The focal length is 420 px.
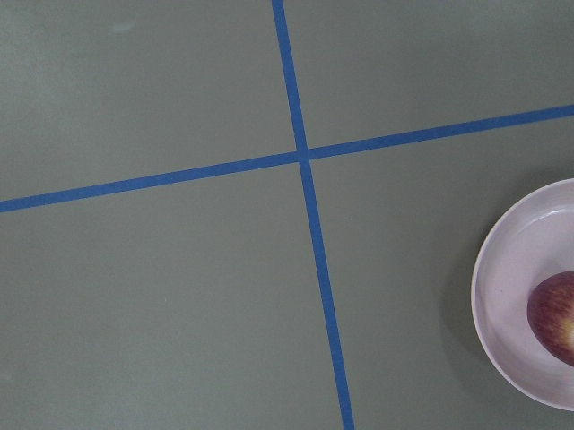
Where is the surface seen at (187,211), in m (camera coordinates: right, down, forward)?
(-0.090, -0.005, 0.380)

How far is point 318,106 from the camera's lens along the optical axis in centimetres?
37.8

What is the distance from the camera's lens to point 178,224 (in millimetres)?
380

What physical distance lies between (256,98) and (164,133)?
0.089 metres

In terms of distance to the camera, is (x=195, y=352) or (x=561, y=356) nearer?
(x=561, y=356)

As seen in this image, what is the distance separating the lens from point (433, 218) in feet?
1.238

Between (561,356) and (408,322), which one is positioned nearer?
(561,356)

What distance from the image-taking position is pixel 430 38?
0.376 m

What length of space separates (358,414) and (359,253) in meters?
0.148

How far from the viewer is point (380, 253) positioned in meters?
0.378

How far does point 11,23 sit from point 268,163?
0.885 feet

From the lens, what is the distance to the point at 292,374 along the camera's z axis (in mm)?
380

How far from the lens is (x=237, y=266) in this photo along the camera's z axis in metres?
0.379

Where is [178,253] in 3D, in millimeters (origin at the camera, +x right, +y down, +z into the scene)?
(-99, 33, 380)

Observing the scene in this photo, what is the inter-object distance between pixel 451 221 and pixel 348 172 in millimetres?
103

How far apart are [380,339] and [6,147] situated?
0.385m

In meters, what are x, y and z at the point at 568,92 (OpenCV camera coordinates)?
(0.254, -0.112, 0.375)

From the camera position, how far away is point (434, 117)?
1.235 ft

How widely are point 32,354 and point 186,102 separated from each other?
0.893ft

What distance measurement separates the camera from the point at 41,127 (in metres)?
0.380
